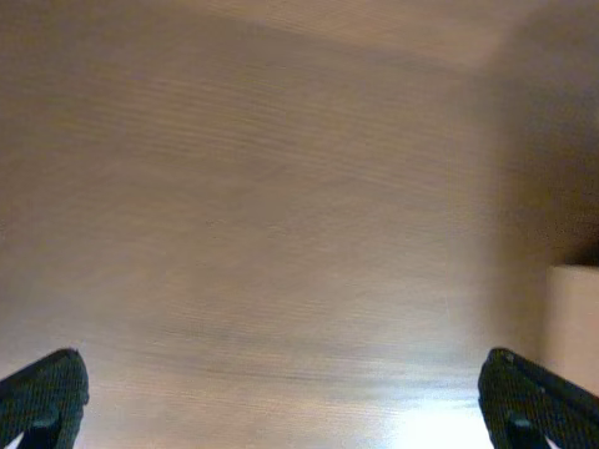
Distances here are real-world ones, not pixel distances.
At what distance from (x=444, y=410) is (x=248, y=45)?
33.2 centimetres

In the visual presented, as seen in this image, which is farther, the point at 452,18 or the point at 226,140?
the point at 452,18

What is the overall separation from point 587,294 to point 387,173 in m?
0.177

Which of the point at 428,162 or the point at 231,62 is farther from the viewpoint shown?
the point at 428,162

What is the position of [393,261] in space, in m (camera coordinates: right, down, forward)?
(0.075, 0.029, 0.327)

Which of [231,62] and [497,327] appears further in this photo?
[497,327]

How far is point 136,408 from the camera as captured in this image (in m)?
0.292

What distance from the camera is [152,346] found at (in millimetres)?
294

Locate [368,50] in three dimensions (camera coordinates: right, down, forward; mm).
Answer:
(55, -138, 322)

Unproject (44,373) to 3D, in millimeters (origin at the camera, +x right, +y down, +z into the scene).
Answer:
(-51, 30, 78)

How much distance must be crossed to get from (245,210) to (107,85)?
0.134 meters

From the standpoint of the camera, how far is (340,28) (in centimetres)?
31.8

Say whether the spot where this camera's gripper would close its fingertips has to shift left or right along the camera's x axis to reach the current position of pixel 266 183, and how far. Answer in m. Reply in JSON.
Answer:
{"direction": "left", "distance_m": 0.021}

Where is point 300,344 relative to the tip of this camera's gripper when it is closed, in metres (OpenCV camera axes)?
(0.004, 0.059, 0.218)

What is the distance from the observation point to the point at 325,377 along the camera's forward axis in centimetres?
31.7

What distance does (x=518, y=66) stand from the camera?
346mm

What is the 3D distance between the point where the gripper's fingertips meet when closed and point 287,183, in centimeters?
22.5

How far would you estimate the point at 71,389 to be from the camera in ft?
0.289

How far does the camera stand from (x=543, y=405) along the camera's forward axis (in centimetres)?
7.4

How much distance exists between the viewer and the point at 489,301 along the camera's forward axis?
0.343 m

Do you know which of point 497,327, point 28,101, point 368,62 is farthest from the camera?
point 497,327

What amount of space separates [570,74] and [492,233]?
0.516 feet

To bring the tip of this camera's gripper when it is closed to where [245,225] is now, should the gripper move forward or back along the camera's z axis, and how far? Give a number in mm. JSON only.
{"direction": "forward", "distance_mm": 210}

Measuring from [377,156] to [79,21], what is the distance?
0.242m

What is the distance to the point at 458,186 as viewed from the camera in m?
0.337

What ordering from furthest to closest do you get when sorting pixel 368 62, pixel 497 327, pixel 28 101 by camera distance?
pixel 497 327 > pixel 368 62 > pixel 28 101

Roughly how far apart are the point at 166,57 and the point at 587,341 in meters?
0.376
